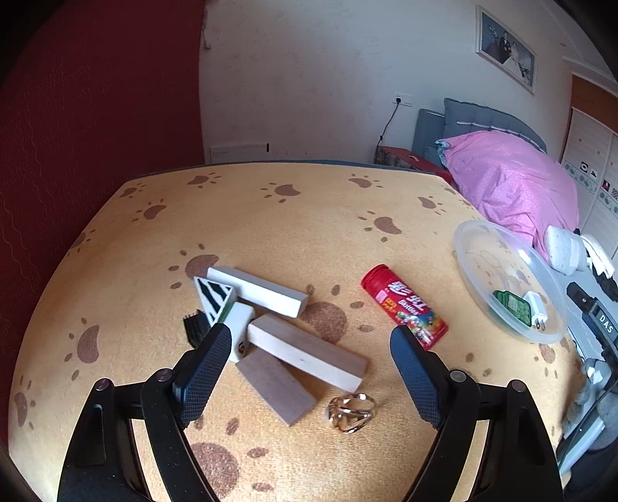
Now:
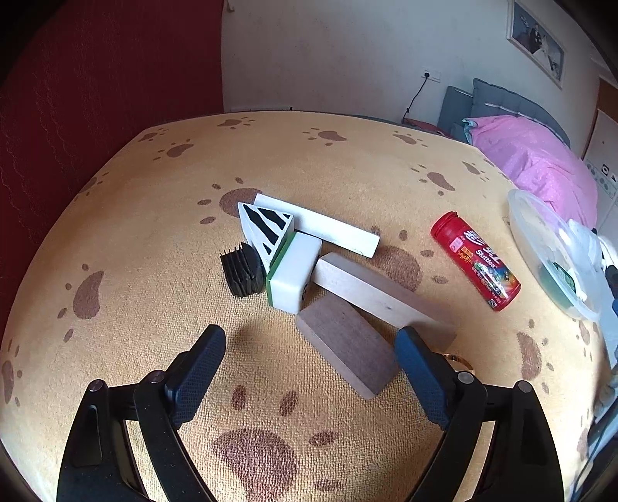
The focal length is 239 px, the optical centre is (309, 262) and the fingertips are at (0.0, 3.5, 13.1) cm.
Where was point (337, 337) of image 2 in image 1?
[261, 382]
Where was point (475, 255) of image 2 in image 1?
[398, 305]
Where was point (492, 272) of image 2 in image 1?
[414, 319]
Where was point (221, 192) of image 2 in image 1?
[187, 258]
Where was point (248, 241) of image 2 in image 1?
[202, 308]
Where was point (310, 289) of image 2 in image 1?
[248, 344]
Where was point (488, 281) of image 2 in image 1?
[410, 328]
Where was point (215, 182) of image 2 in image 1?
[182, 248]
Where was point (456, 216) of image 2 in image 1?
[385, 268]
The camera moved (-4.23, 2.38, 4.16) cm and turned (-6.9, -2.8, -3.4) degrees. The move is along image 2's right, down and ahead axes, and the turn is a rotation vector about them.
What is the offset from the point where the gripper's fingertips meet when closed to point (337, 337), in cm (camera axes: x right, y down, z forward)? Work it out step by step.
In image 1: (261, 382)
Lens distortion: too large to triangulate
Estimated depth ≈ 11.5 cm
Right of the camera ≈ 1.4 cm
Down from the camera ≈ 3.8 cm
Offset = (right, down, depth) − fingertips = (1.4, 3.8, 11.5) − (0.0, 3.5, 13.1) = (1.4, 0.3, -1.6) cm
Between the fingers? yes
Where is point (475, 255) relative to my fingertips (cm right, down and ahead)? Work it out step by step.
In image 1: (398, 305)
Lens distortion: too large to triangulate
Estimated depth ≈ 14.8 cm
Right of the camera ≈ 12.4 cm
Down from the camera ≈ -0.5 cm
Offset = (right, down, depth) − fingertips = (12.4, -0.5, 14.8) − (0.0, 3.5, 13.1) = (12.4, -4.0, 1.7) cm
Between the fingers? no
